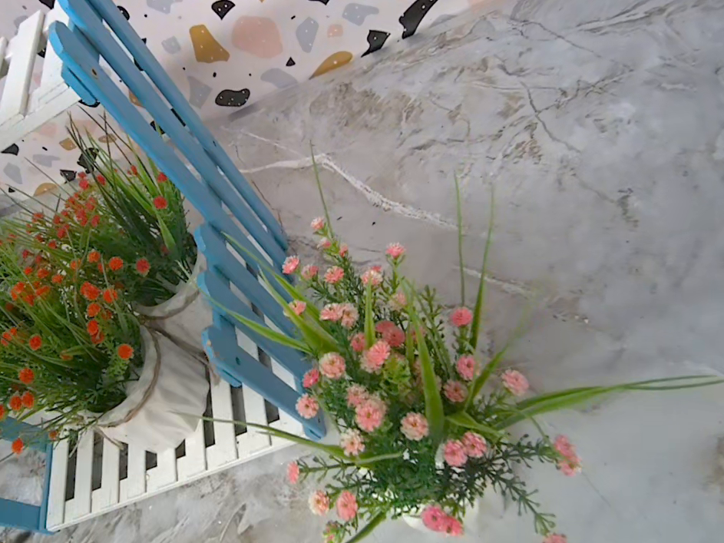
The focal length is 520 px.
**Question:** Measured from the camera, is the point at 74,19 farther than the point at 15,478?
**Answer:** no

**Question:** What distance is the point at 520,275 from the camera at? Give it in mm.
**Answer:** 430 millimetres

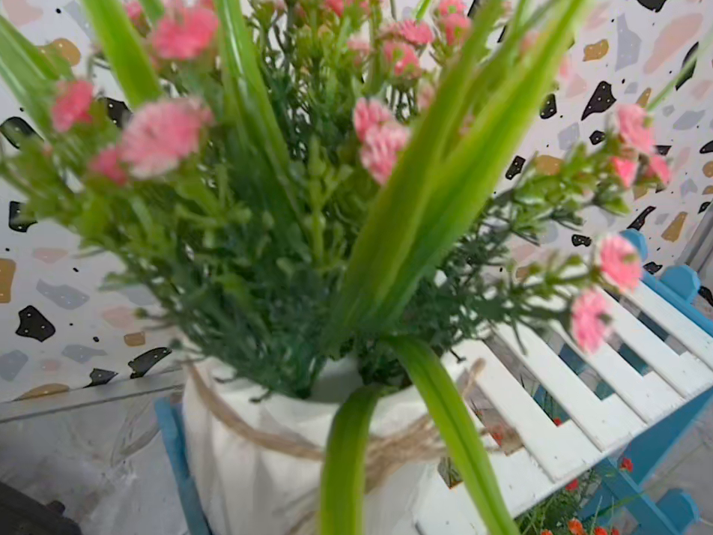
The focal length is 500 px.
**Question:** Measured from the camera, is the point at 466,482 farther than the point at 10,431?
**Answer:** no

**Question:** What distance is the point at 566,121 from the camera at? Give it in mm.
**Answer:** 578 millimetres

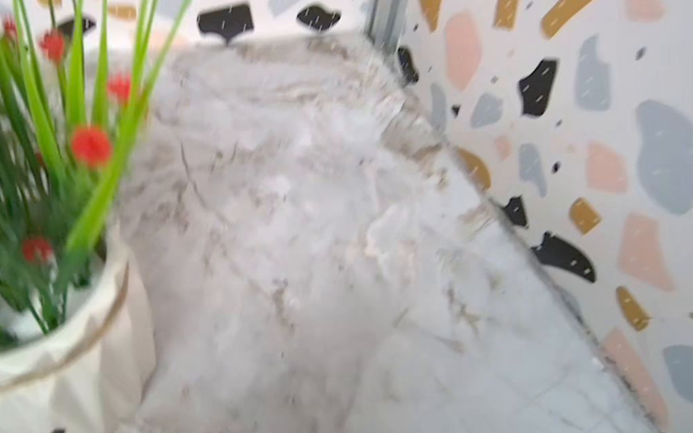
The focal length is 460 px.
**Question:** Measured from the camera, is the point at 460,341 farther than the orange-red plant at 30,371?
**Answer:** yes

**Question:** What distance is the point at 447,155 from the camera at? Give it in mm.
**Answer:** 377 millimetres

